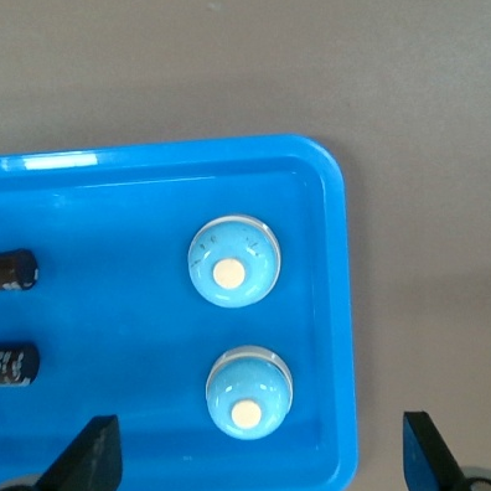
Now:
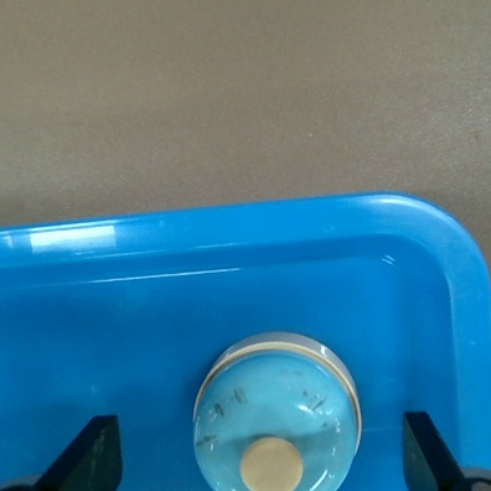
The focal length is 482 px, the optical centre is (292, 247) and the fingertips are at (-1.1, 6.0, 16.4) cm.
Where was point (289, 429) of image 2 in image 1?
[239, 255]
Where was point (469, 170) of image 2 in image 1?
[343, 124]
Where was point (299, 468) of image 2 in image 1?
[243, 273]
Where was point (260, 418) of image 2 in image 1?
[224, 250]
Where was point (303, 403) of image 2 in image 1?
[246, 244]
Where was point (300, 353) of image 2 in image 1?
[246, 222]
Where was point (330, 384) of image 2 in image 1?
[260, 236]
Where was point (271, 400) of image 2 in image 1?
[230, 242]
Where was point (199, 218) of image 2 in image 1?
[191, 146]
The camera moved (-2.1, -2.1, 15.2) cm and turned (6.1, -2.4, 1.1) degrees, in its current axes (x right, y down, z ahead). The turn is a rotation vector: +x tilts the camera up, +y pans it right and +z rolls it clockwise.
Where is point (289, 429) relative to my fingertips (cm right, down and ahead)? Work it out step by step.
Same point in image 1: (239, 255)
Lens distortion: small
Without the rotation = (239, 255) rotated by (-6.1, 2.4, -1.1) degrees = (260, 307)
Shift in y = 307 - 429 = -122 px
Pixels from centre = 307 - 247 = 60 px
Depth = (focal length * move down - pixels from centre * move ahead) / shift = (482 * (-2.1) - 60 * 15.2) / (-122) = (-1012.2 - 912) / (-122) = -1924.2 / (-122) = 15.8 cm
Right of the camera = (x - centre x) * depth / focal length = (289 - 292) * 15.8 / 482 = -0.1 cm
Down from the camera = (y - centre y) * depth / focal length = (429 - 247) * 15.8 / 482 = 6.0 cm
From the fingertips = (right, down, depth) - fingertips = (-0.1, 6.0, 15.8) - (-1.1, 6.0, 16.4) = (1.0, 0.0, -0.6) cm
Would closing now pinch that exact spot? yes
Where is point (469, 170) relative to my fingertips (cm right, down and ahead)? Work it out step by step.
Same point in image 1: (343, 124)
Lens distortion: small
Without the rotation = (343, 124) rotated by (-6.1, 2.4, -1.1) degrees = (360, 176)
Shift in x = 360 - 469 = -109 px
Pixels from centre = 360 - 292 = 68 px
Depth = (focal length * move right - pixels from centre * move ahead) / shift = (482 * (-2.1) - 68 * 15.2) / (-109) = (-1012.2 - 1033.6) / (-109) = -2045.8 / (-109) = 18.8 cm
Right of the camera = (x - centre x) * depth / focal length = (469 - 292) * 18.8 / 482 = 6.9 cm
Down from the camera = (y - centre y) * depth / focal length = (170 - 247) * 18.8 / 482 = -3.0 cm
From the fingertips = (right, down, depth) - fingertips = (6.9, -3.0, 18.8) - (-1.1, 6.0, 16.4) = (8.0, -9.0, 2.4) cm
Would closing now pinch that exact spot? no
